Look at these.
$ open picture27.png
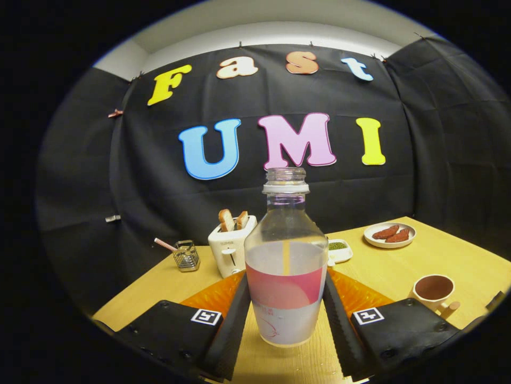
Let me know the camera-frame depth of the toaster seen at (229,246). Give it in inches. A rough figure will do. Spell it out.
Seventeen inches.
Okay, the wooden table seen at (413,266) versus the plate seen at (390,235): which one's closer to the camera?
The wooden table.
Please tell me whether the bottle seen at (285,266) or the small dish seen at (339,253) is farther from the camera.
The small dish.
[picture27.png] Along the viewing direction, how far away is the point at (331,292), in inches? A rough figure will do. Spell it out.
Four inches.
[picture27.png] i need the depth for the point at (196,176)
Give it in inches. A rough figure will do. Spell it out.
Thirty-one inches.
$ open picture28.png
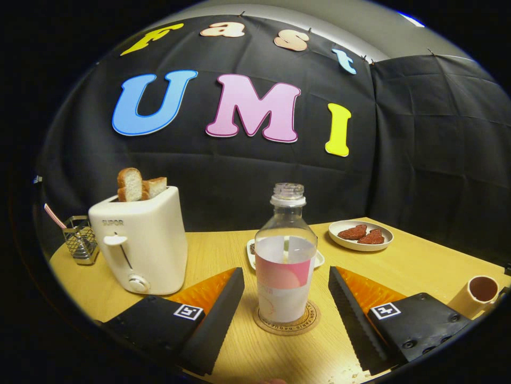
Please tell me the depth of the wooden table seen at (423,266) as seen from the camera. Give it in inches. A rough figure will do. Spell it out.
Nine inches.
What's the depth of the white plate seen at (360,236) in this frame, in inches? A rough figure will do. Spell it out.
Seventeen inches.
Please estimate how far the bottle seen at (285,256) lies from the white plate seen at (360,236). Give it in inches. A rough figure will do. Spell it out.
Seventeen inches.
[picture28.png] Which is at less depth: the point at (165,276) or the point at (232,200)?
The point at (165,276).
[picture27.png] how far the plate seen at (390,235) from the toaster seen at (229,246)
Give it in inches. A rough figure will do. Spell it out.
Twenty-two inches.
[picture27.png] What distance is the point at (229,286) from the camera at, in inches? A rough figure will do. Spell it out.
Four inches.
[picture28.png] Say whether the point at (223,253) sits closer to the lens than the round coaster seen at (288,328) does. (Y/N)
N.
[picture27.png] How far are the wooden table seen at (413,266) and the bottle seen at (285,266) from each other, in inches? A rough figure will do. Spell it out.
Nineteen inches.
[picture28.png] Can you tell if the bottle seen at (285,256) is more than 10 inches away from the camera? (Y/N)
N.
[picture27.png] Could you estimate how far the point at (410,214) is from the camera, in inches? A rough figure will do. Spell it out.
Thirty-one inches.
